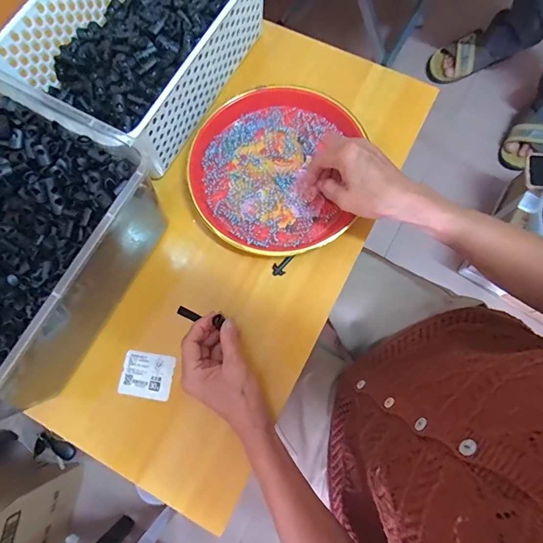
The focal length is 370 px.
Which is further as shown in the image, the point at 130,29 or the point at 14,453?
the point at 14,453

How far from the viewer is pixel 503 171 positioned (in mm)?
1015

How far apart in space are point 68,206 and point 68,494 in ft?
2.59

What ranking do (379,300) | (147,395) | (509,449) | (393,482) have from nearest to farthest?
(509,449), (393,482), (147,395), (379,300)

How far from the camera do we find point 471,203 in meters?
1.00

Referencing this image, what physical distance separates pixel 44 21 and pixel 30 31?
0.069ft

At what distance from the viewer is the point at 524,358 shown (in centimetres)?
28.0

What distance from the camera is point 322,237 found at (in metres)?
0.45

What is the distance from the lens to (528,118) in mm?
992

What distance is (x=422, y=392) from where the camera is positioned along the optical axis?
340mm

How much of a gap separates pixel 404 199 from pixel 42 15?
1.497 ft

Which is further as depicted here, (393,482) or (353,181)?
(353,181)

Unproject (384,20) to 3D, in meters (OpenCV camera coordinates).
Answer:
(0.342, -0.758, 1.127)

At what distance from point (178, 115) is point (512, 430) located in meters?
0.43

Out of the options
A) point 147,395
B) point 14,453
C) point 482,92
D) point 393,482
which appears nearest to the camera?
point 393,482

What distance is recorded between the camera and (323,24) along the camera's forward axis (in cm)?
113.6

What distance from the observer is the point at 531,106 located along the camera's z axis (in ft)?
3.23

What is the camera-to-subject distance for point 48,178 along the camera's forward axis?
36.9cm

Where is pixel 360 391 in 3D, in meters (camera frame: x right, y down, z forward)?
(0.103, 0.139, 0.434)

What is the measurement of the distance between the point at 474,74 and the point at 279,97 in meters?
0.85

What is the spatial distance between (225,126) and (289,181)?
0.378 ft

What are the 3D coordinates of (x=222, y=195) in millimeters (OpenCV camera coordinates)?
(-62, -95, 467)
